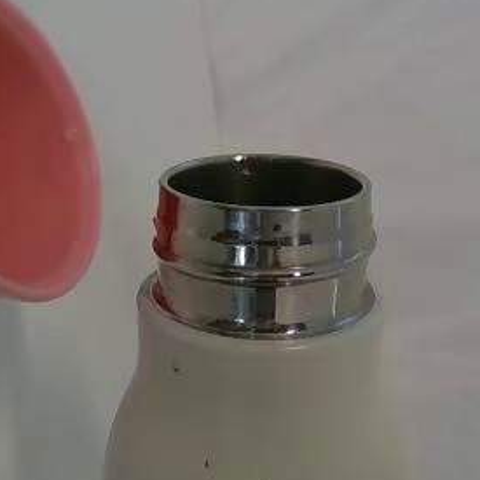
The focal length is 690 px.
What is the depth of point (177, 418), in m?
0.13
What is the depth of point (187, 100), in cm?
48.9
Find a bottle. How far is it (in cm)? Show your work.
Pixel: (253, 468)
Edges: (108, 442), (391, 427)
Apparent size = √((391 - 108)² + (442 - 427)²) = 283 px
True size ≈ 5.6 cm
Distance from the camera = focal length · true size / apparent size = 690 · 5.6 / 283 = 13.7 cm
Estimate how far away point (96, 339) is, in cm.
32.3
